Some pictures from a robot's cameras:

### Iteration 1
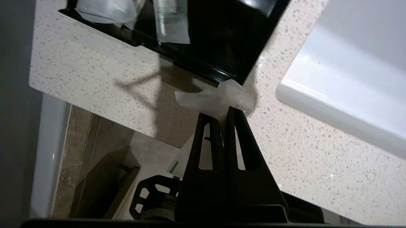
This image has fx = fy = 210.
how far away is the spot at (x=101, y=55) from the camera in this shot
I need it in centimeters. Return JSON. {"estimate_cm": 26.4}
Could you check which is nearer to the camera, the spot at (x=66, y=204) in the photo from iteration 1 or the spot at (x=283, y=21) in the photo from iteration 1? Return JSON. {"estimate": "spot at (x=283, y=21) in the photo from iteration 1"}
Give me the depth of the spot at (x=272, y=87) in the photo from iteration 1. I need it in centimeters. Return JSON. {"estimate_cm": 26.9}

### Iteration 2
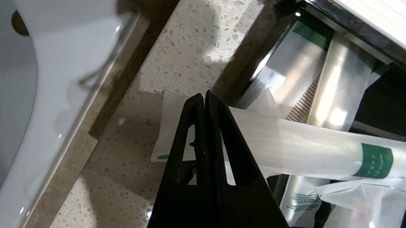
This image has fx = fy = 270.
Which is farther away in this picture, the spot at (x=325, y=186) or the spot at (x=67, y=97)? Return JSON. {"estimate": "spot at (x=67, y=97)"}
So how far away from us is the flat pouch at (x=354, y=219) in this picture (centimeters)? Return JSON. {"estimate_cm": 18.6}
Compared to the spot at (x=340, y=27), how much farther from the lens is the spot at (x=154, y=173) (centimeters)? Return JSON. {"estimate_cm": 8.3}
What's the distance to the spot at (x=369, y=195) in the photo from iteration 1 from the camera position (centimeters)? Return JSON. {"estimate_cm": 32.4}

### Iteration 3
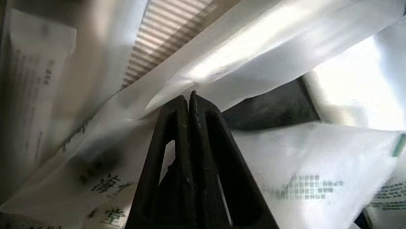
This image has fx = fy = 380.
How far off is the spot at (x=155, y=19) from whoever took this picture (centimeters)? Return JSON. {"estimate_cm": 12.9}

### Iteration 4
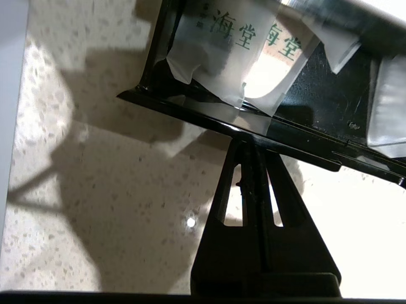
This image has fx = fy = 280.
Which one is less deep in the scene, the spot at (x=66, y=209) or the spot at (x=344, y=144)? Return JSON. {"estimate": "spot at (x=344, y=144)"}
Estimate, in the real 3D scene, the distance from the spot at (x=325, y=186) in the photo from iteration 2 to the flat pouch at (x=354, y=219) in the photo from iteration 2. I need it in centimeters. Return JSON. {"estimate_cm": 3.1}
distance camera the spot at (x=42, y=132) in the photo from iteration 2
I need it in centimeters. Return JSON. {"estimate_cm": 45.7}
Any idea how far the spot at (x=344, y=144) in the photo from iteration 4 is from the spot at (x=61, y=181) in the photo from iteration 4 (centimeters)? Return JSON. {"estimate_cm": 16.0}
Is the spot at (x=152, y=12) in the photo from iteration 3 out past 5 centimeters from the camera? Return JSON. {"estimate": true}
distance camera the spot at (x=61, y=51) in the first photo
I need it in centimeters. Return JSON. {"estimate_cm": 26.4}
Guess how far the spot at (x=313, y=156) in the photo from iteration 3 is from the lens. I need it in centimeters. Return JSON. {"estimate_cm": 15.2}
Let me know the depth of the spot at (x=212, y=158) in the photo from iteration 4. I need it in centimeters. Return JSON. {"estimate_cm": 16.0}
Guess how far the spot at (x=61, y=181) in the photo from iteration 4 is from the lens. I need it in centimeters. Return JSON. {"estimate_cm": 16.6}
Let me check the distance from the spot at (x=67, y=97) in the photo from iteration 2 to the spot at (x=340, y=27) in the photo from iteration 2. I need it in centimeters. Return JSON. {"estimate_cm": 42.2}
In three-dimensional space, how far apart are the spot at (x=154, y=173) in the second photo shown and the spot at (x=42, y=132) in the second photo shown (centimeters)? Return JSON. {"estimate_cm": 34.2}
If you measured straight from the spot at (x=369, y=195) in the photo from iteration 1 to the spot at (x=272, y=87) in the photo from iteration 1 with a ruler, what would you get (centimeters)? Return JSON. {"estimate_cm": 24.5}
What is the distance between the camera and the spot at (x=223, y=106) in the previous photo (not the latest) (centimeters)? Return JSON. {"estimate_cm": 14.4}
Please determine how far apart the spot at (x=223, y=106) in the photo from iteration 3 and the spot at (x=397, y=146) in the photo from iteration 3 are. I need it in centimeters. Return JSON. {"estimate_cm": 7.5}
